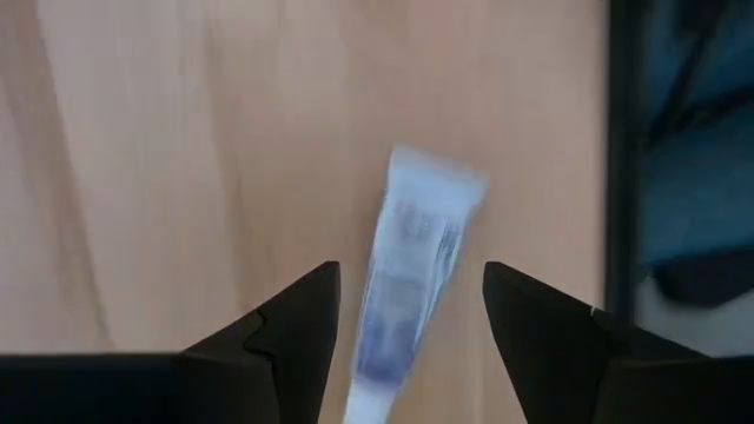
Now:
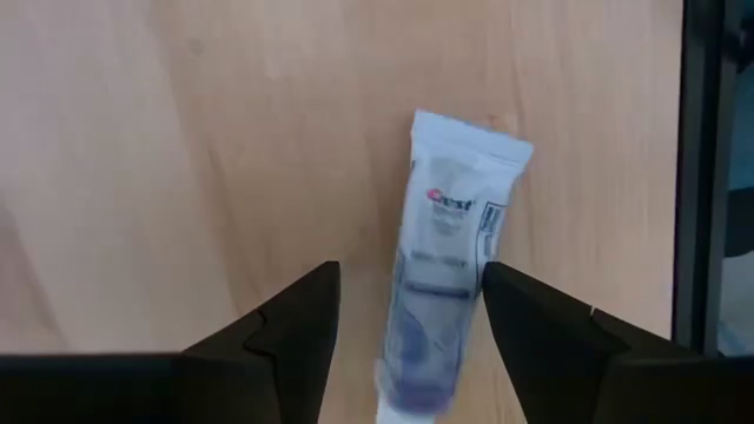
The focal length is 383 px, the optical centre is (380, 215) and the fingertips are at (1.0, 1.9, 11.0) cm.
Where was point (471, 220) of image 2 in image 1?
[434, 237]
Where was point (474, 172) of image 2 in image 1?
[438, 198]
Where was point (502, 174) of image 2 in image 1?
[460, 202]
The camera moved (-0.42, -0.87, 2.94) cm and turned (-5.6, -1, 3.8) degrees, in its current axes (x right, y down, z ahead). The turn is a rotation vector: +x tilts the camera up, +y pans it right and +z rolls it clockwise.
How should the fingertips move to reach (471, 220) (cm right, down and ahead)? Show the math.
In image 1: (434, 237)
Lens distortion: small
Without the rotation = (434, 237) rotated by (5.6, 1, -3.8) degrees = (441, 196)
Disparity in x = 441 - 471 = -30 px
Pixels from centre = 441 - 380 = 61 px
Depth = (focal length * move right - pixels from centre * move ahead) / disparity = (383 * (-0.42) - 61 * 2.94) / (-30) = (-160.86 - 179.34) / (-30) = -340.2 / (-30) = 11.3 cm
Right of the camera = (x - centre x) * depth / focal length = (471 - 380) * 11.3 / 383 = 2.7 cm
Down from the camera = (y - centre y) * depth / focal length = (220 - 215) * 11.3 / 383 = 0.1 cm
From the fingertips = (right, down, depth) - fingertips = (2.7, 0.1, 11.3) - (1.0, 1.9, 11.0) = (1.7, -1.8, 0.3) cm
If I closed now, would that point be between the fingertips? maybe
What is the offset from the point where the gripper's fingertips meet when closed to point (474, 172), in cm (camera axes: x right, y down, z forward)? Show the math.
In image 1: (438, 198)
Lens distortion: small
Without the rotation = (438, 198) rotated by (5.6, 1, -3.8) degrees = (443, 156)
Disparity in x = 443 - 474 = -31 px
Pixels from centre = 443 - 380 = 63 px
Depth = (focal length * move right - pixels from centre * move ahead) / disparity = (383 * (-0.42) - 63 * 2.94) / (-31) = (-160.86 - 185.22) / (-31) = -346.08 / (-31) = 11.2 cm
Right of the camera = (x - centre x) * depth / focal length = (474 - 380) * 11.2 / 383 = 2.7 cm
Down from the camera = (y - centre y) * depth / focal length = (172 - 215) * 11.2 / 383 = -1.3 cm
From the fingertips = (right, down, depth) - fingertips = (2.7, -1.3, 11.2) - (1.0, 1.9, 11.0) = (1.7, -3.2, 0.2) cm
If I closed now, would that point be between the fingertips? no
